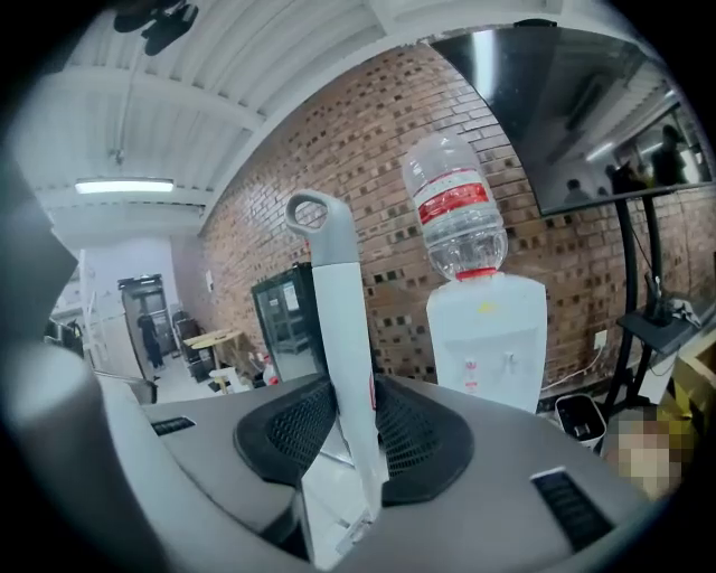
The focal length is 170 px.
### Estimate the distance from the camera to pixel <392, 247>.
33.9 in

### How far is pixel <212, 321> from me, looking through this camera?
98.1 in

### Give a pixel on the white handle, and its distance along the optical axis in inches. Answer 'None' if you can't see it.
<335, 284>, 2.9 in

